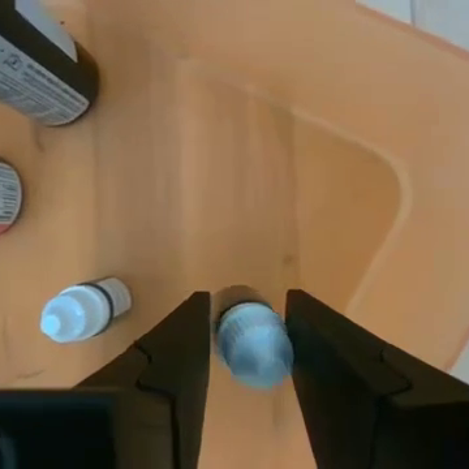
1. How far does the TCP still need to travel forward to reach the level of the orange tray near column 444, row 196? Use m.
0.053 m
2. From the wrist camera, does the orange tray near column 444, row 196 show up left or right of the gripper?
right
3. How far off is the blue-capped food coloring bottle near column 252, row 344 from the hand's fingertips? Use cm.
1.7 cm
